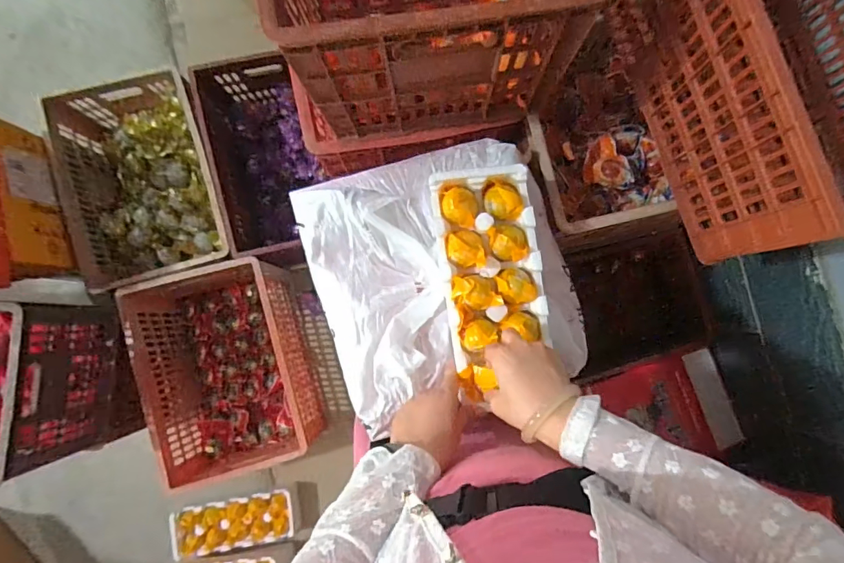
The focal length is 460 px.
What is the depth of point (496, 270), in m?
0.541
